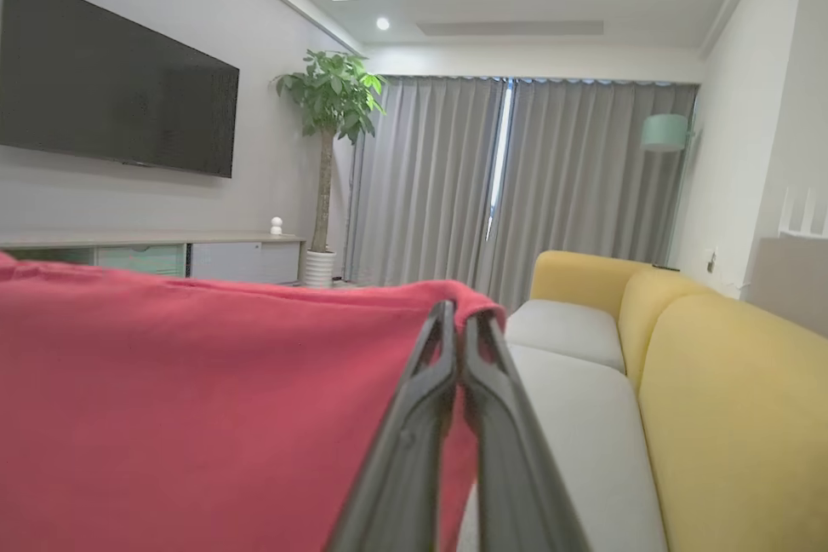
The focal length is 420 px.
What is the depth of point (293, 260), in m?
3.07
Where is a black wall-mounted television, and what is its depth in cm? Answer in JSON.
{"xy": [117, 75], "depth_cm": 198.3}
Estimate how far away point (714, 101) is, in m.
2.52
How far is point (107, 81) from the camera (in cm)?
194.7
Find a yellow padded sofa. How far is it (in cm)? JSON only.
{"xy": [762, 415], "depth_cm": 53.3}
